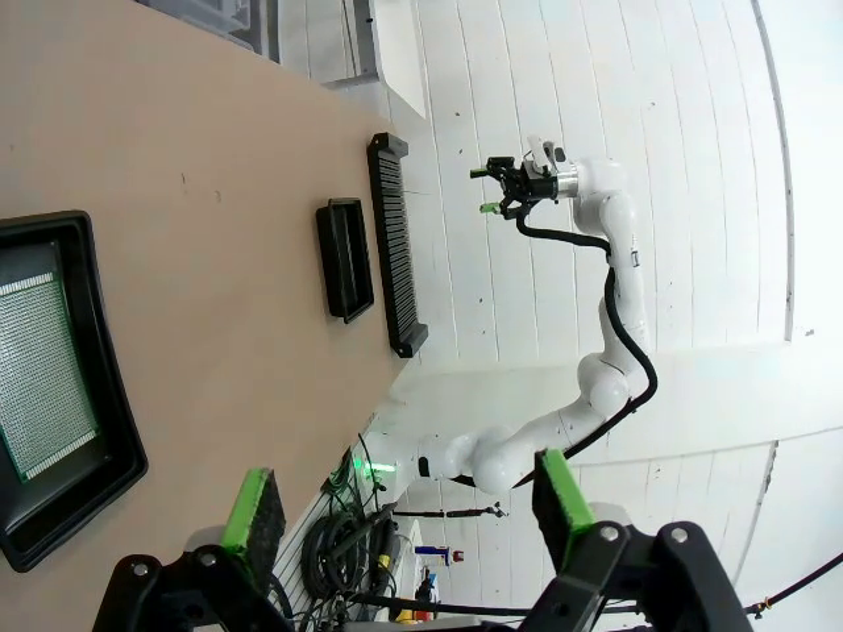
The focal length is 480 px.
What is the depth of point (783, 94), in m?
1.56
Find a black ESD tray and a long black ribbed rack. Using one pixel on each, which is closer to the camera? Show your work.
Black ESD tray: pixel (45, 507), depth ≈ 21.9 cm
Long black ribbed rack: pixel (387, 148), depth ≈ 94.1 cm
Compare the depths: 21.9 < 94.1
Closer: black ESD tray
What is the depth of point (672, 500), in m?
2.13
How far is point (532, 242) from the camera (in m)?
2.03
